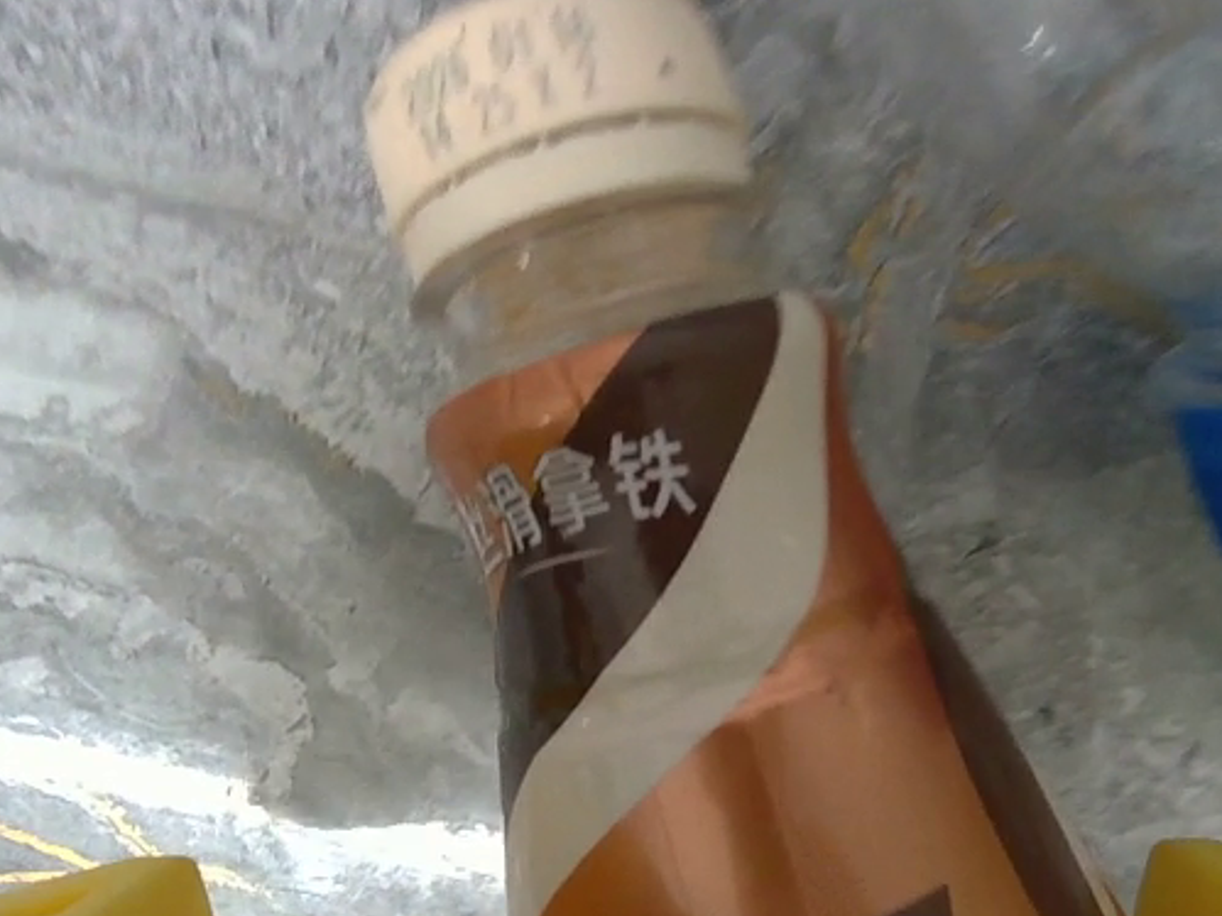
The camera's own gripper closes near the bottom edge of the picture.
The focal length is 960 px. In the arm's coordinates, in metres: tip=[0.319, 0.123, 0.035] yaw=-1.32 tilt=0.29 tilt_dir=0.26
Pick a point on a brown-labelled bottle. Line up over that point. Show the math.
Brown-labelled bottle: pixel (804, 897)
Where the gripper would land: (675, 894)
Offset right in the image ≈ 0.008 m
Offset up in the image ≈ 0.016 m
Image right, in the arm's axes = (cos(yaw), sin(yaw)) = (cos(-1.32), sin(-1.32)) = (0.248, -0.969)
Image up, in the arm's axes = (-sin(yaw), cos(yaw)) = (0.969, 0.248)
Move = offset right × image right + offset up × image up = 0.008 × (0.248, -0.969) + 0.016 × (0.969, 0.248) = (0.017, -0.004) m
Goal = tip + move = (0.319, 0.123) + (0.017, -0.004) = (0.336, 0.119) m
Length of the move = √(0.017² + (-0.004)²) = 0.017 m
Lined up to begin with (within 0.02 m)? 0.017 < 0.02, so yes
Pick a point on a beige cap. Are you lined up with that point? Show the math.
Beige cap: pixel (571, 89)
Where the gripper would land: (675, 894)
Offset right in the image ≈ -0.006 m
Offset up in the image ≈ 0.072 m
Image right, in the arm's axes = (cos(yaw), sin(yaw)) = (cos(-1.32), sin(-1.32)) = (0.248, -0.969)
Image up, in the arm's axes = (-sin(yaw), cos(yaw)) = (0.969, 0.248)
Move = offset right × image right + offset up × image up = -0.006 × (0.248, -0.969) + 0.072 × (0.969, 0.248) = (0.068, 0.024) m
Goal = tip + move = (0.319, 0.123) + (0.068, 0.024) = (0.387, 0.147) m
Length of the move = √(0.068² + 0.024²) = 0.072 m
Lined up (within 0.02 m)? 0.072 ≥ 0.02, so no
